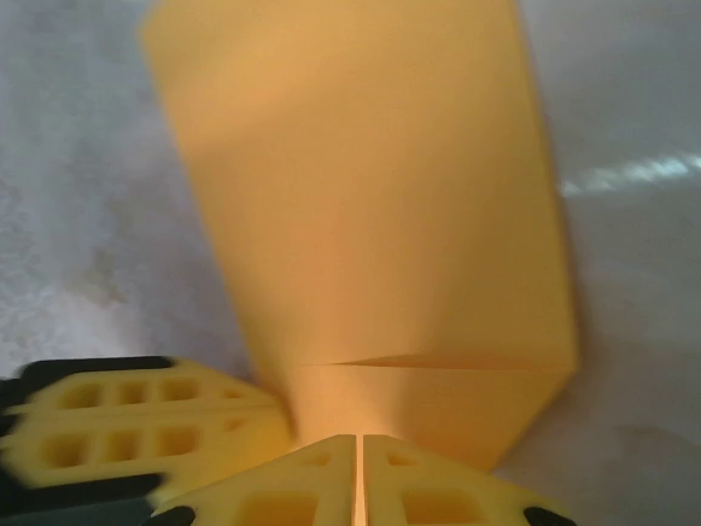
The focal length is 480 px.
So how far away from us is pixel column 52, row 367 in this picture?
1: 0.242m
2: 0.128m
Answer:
2: 0.128m
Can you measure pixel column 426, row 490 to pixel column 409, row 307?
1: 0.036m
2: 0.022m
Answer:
1: 0.036m
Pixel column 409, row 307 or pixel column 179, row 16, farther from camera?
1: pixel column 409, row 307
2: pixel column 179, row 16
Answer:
2: pixel column 179, row 16
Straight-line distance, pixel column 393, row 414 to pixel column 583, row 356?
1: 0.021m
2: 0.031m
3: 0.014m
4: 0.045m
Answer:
4: 0.045m
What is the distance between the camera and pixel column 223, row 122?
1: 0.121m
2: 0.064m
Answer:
1: 0.121m
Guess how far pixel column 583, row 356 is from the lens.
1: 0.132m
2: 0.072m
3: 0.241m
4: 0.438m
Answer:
2: 0.072m
